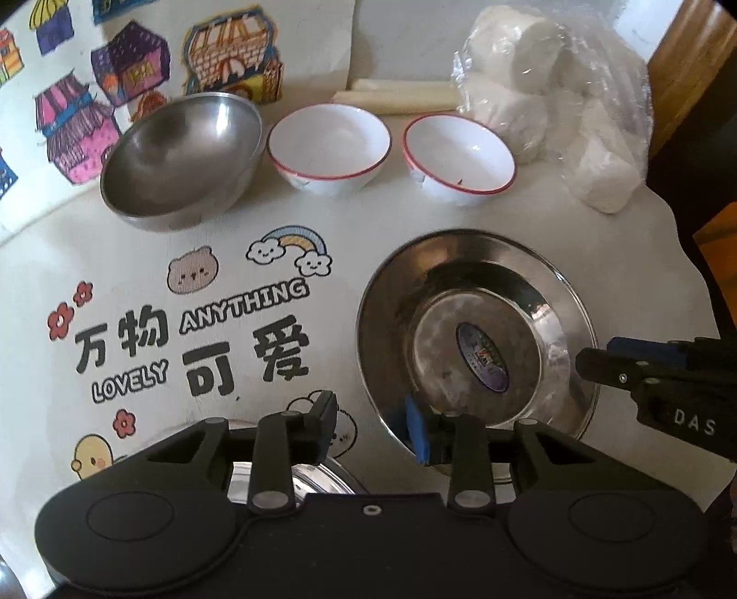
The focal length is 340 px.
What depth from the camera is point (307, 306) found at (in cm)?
21.6

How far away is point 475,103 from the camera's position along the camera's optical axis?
24.0 cm

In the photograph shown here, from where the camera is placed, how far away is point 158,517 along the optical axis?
0.152ft

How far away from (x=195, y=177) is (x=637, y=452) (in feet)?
1.322

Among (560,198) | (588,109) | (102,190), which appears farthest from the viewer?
(560,198)

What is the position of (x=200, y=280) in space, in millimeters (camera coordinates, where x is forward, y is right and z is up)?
(215, -118, 25)

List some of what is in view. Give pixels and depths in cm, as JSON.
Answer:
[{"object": "steel plate", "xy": [475, 332], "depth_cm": 19.9}]

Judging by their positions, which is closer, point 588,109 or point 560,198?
point 588,109

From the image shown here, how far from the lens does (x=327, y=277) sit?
22.5cm

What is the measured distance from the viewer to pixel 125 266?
212 mm

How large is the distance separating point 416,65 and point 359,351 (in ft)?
0.936

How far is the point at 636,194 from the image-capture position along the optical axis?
300 mm

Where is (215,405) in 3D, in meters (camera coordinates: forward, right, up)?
(0.188, -0.094, -0.054)

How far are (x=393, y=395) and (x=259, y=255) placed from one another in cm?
13.3

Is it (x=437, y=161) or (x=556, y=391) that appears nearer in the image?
(x=556, y=391)

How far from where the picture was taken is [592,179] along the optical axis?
24.3 centimetres

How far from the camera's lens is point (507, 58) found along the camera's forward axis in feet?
0.618

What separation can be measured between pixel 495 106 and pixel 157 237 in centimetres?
28.9
